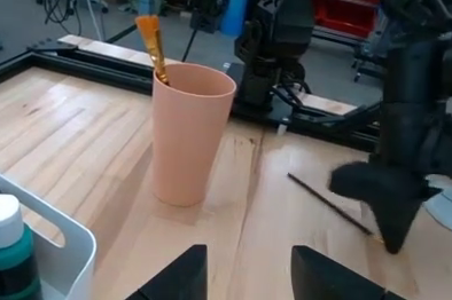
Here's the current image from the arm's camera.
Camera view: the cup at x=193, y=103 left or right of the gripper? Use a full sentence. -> The lateral correction needed for the cup at x=193, y=103 is to the left.
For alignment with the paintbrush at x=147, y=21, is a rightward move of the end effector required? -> No.
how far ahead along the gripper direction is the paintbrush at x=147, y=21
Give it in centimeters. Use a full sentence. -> The paintbrush at x=147, y=21 lies ahead of the gripper tips, along the gripper axis, by 23.5 cm.
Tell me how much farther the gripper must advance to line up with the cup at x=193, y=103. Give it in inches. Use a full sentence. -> In the gripper's forward direction, the gap from the tips to the cup at x=193, y=103 measures 9.0 in.
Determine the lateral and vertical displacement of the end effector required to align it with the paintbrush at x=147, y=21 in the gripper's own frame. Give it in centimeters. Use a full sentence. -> Aligning the claw with the paintbrush at x=147, y=21 in the end effector's frame takes 6.8 cm to the left and 9.0 cm up.
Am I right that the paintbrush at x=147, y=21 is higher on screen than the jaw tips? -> Yes.
